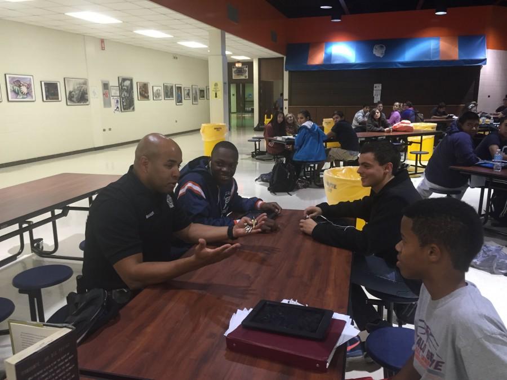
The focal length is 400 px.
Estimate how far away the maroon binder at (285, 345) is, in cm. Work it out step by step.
Opposite edges: (225, 343), (339, 337)
Real size ≈ 33.0 cm
Size in the image = √((339 − 225)² + (343 − 337)²) = 114 px
Depth = focal length × real size ÷ size in the image = 400 × 33.0 ÷ 114 = 115.8 cm
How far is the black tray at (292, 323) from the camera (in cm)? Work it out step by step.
Opposite edges: (249, 313), (329, 327)
Real size ≈ 26.2 cm
Size in the image = √((329 − 249)² + (327 − 313)²) = 81 px
Depth = focal length × real size ÷ size in the image = 400 × 26.2 ÷ 81 = 129.4 cm
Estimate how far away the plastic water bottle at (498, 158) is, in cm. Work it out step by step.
Opposite edges: (498, 149), (497, 171)
Real size ≈ 25.1 cm
Size in the image = √((498 − 497)² + (171 − 149)²) = 22 px
Depth = focal length × real size ÷ size in the image = 400 × 25.1 ÷ 22 = 456.4 cm
